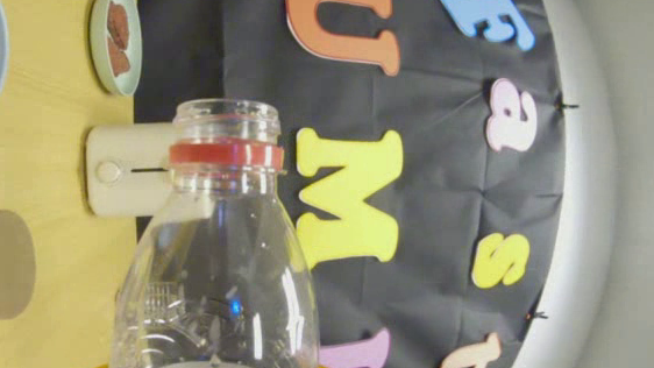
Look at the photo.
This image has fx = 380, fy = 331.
Question: The surface at (386,82) vs the surface at (107,282), which is nearer the lens?
Answer: the surface at (107,282)

Question: The surface at (350,221) vs the surface at (196,64), which is nearer the lens?
Answer: the surface at (196,64)

Question: The surface at (452,327) vs the surface at (343,114), which is nearer the lens?
Answer: the surface at (343,114)

